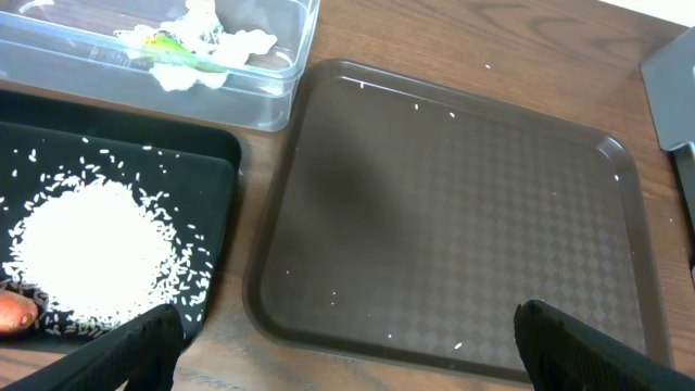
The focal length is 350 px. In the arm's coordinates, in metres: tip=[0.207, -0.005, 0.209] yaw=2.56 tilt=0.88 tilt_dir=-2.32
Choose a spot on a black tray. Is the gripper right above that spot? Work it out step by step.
Black tray: pixel (457, 207)
Going straight down, the gripper lands at: (294, 338)
Gap right in the image ≈ 0.159 m
Gap up in the image ≈ 0.129 m
Image right, in the arm's axes = (cos(yaw), sin(yaw)) = (cos(2.56), sin(2.56)) = (-0.836, 0.549)
Image up, in the arm's axes = (-sin(yaw), cos(yaw)) = (-0.549, -0.836)
Move = gap right · image right + gap up · image up = 0.159 · (-0.836, 0.549) + 0.129 · (-0.549, -0.836) = (-0.204, -0.021) m
Target = tip + move = (0.207, -0.005) + (-0.204, -0.021) = (0.003, -0.026) m
Distance to move = √((-0.204)² + (-0.021)²) = 0.205 m
Lined up (within 0.02 m)? 0.205 ≥ 0.02, so no
